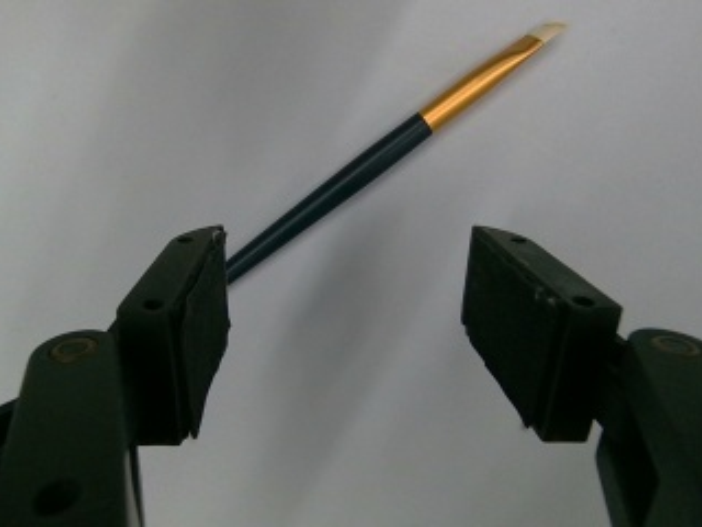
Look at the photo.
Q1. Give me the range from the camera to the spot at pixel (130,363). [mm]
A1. 70 millimetres

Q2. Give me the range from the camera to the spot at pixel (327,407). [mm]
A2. 152 millimetres

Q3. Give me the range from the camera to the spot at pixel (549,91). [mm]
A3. 133 millimetres

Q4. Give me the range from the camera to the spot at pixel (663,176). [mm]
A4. 137 millimetres

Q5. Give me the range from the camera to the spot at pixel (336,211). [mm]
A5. 140 millimetres

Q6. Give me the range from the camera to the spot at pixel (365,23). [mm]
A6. 130 millimetres

